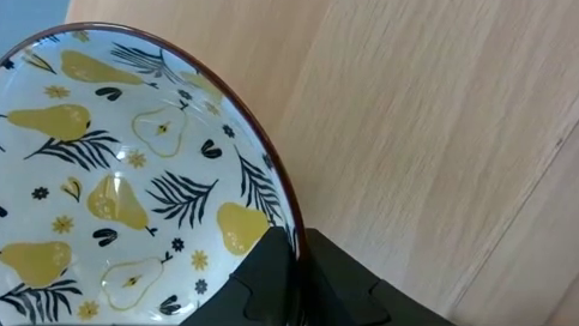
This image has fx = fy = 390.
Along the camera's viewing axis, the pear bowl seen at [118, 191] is 14.8 centimeters out.
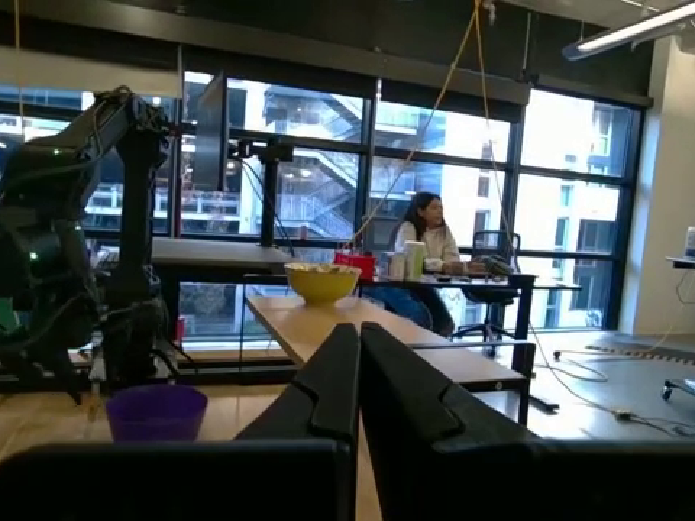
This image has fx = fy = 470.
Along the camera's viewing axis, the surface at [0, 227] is 38.9 centimeters out.
